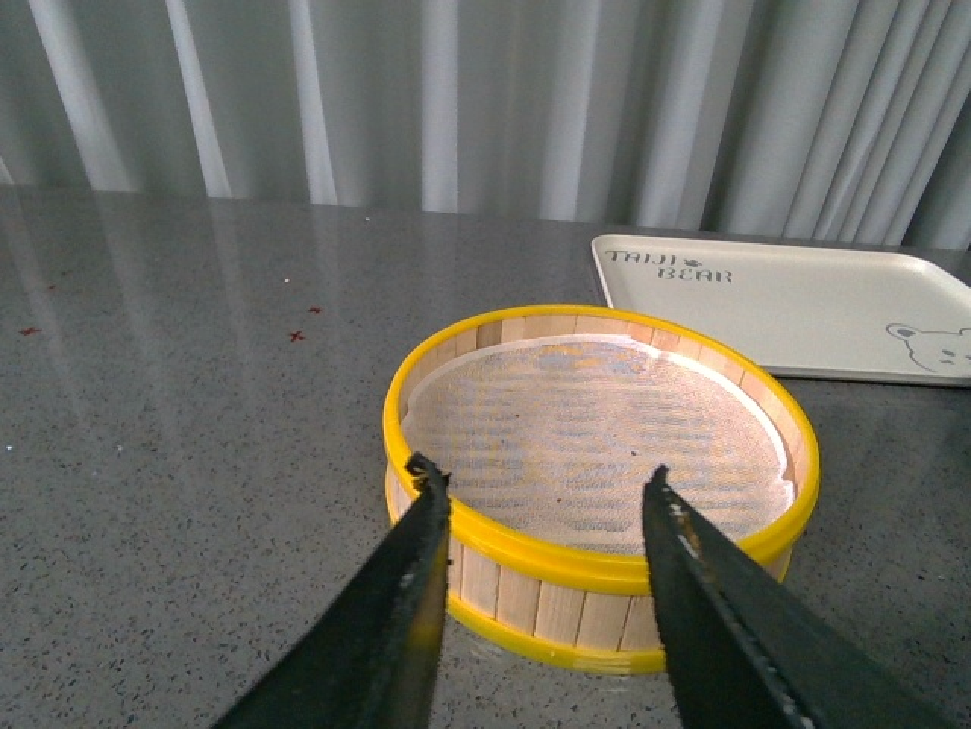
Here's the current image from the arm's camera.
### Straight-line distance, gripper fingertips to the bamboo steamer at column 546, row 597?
0.150 metres

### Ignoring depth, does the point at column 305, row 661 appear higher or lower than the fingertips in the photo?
lower

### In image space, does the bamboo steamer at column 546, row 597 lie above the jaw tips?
no

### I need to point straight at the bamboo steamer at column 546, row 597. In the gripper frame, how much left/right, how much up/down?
right: 0.016 metres and down: 0.124 metres

